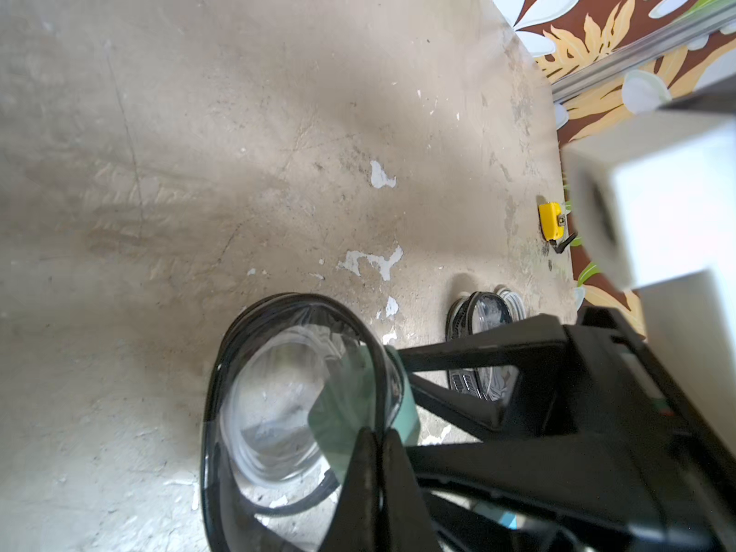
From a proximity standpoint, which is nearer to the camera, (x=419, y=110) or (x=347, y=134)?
(x=347, y=134)

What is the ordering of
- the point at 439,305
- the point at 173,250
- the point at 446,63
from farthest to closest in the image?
the point at 446,63 → the point at 439,305 → the point at 173,250

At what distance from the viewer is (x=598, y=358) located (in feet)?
0.344

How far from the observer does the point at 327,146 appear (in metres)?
0.214

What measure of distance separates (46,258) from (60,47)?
8.0cm

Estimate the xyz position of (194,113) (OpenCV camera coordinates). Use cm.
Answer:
(-8.7, -7.7, 15.8)

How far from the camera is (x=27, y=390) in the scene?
4.43 inches

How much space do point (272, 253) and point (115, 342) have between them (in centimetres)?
7.9

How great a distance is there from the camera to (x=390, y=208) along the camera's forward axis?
0.252 metres

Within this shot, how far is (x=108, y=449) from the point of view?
125 millimetres

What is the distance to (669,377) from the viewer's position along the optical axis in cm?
9.8

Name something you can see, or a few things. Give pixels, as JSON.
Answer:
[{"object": "open black-rimmed pouch", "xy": [282, 405]}]

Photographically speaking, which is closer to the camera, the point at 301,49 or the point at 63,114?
the point at 63,114

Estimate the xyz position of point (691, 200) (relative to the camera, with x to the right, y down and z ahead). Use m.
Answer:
(0.058, -0.013, 0.053)

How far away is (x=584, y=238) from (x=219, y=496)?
0.149m

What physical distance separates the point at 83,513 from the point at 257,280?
106 mm

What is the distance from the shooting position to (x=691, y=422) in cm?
8.4

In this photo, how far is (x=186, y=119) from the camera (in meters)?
0.155
